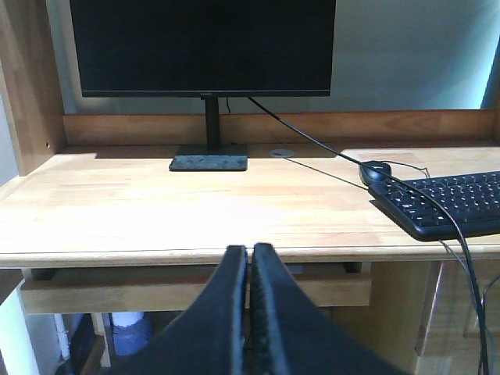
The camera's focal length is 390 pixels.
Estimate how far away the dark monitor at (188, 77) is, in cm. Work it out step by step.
Physical size ≈ 52.2 cm
Edges: (79, 77), (331, 77)
Apparent size = 331 - 79 = 252 px
Depth = focal length · physical size / apparent size = 390 · 52.2 / 252 = 80.8 cm
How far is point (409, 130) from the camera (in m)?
1.019
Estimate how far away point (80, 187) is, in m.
0.752
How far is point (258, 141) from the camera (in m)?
1.004
